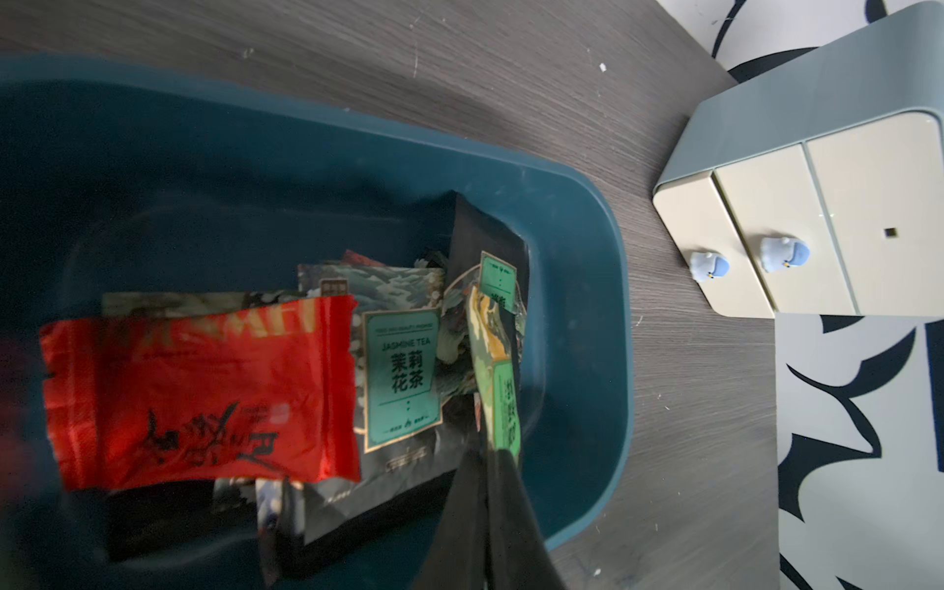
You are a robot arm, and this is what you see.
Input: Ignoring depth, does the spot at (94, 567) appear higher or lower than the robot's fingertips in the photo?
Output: lower
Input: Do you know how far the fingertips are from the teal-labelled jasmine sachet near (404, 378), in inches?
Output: about 2.1in
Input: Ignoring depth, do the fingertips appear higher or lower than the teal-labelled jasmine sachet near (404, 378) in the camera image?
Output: lower
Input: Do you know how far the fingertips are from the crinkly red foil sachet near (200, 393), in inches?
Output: about 3.6in
